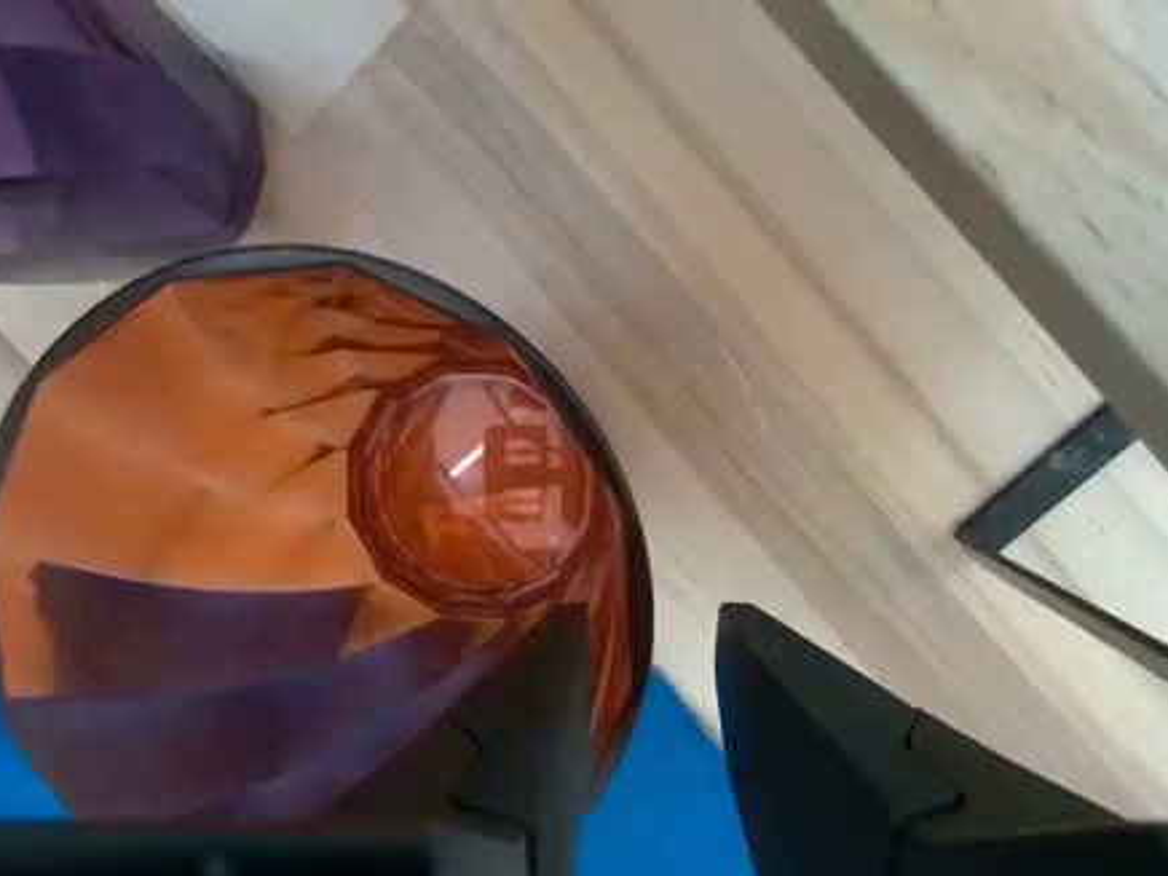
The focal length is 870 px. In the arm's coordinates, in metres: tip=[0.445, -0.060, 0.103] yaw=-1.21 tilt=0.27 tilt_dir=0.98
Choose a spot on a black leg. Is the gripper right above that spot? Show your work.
Black leg: at (1046, 483)
Going straight down, the gripper lands at: (692, 502)
Gap right in the picture ≈ 0.082 m
Gap up in the picture ≈ 0.007 m
Picture right, in the arm's axes = (cos(yaw), sin(yaw)) = (cos(-1.21), sin(-1.21)) = (0.353, -0.936)
Picture up, in the arm's axes = (-sin(yaw), cos(yaw)) = (0.936, 0.353)
Move = gap right × picture right + gap up × picture up = 0.082 × (0.353, -0.936) + 0.007 × (0.936, 0.353) = (0.035, -0.074) m
Target = tip + move = (0.445, -0.060) + (0.035, -0.074) = (0.480, -0.134) m
Distance to move = √(0.035² + (-0.074)²) = 0.082 m
Lined up (within 0.02 m)? 0.082 ≥ 0.02, so no
